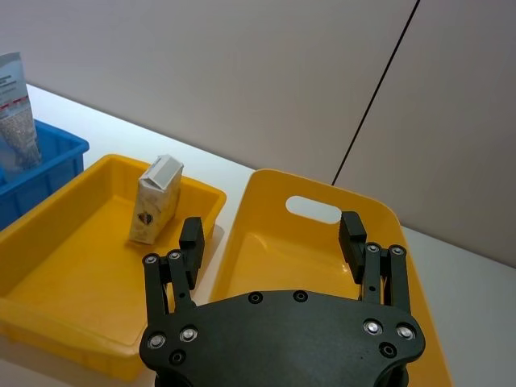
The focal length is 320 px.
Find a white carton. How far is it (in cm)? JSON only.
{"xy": [158, 185], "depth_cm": 36.1}
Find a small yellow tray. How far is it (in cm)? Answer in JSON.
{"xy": [72, 289], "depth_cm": 34.5}
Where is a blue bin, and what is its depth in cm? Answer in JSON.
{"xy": [61, 148], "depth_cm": 46.0}
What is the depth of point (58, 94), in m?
0.685
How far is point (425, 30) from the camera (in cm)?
44.9
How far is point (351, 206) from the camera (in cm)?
44.4
